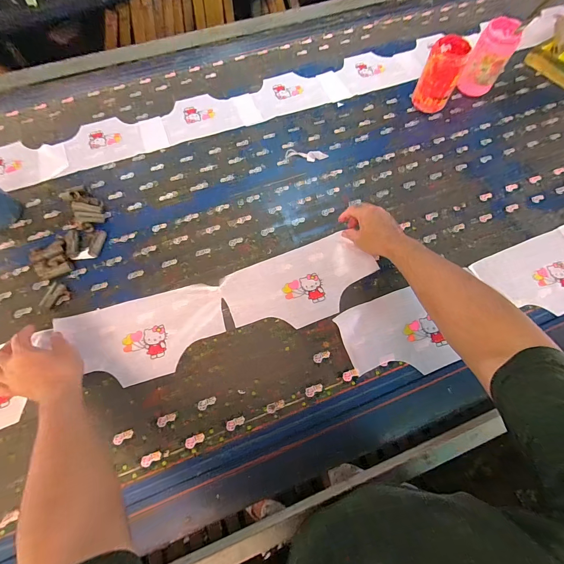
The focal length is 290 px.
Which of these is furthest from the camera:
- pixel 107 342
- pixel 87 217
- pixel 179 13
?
pixel 179 13

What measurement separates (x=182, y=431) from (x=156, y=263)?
34.5cm

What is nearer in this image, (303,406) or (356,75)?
(303,406)

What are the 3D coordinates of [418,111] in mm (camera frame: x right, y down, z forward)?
(389, -485, 835)

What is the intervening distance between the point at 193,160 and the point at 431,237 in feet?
2.044

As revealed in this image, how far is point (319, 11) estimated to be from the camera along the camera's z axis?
1086mm

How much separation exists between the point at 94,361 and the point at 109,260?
0.718 ft

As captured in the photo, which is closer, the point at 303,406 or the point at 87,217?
the point at 303,406

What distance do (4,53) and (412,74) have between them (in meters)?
1.869

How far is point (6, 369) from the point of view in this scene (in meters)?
0.462

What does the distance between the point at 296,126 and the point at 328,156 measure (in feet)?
0.460

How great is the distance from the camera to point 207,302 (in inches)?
23.83

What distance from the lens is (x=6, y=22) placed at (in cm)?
133.5

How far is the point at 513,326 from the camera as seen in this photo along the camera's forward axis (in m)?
0.366

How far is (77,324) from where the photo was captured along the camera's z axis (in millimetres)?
582

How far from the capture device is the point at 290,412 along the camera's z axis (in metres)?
0.533

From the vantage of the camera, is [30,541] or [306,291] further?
[306,291]

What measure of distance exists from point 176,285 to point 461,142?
825 mm

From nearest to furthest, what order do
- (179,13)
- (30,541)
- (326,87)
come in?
1. (30,541)
2. (326,87)
3. (179,13)

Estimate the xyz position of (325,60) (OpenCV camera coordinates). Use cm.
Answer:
(14.0, -71.6, 94.8)

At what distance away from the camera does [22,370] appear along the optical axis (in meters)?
0.459

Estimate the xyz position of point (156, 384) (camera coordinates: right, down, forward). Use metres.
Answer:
(-0.232, 0.190, 0.544)

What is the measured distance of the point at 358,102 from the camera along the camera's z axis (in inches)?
33.89
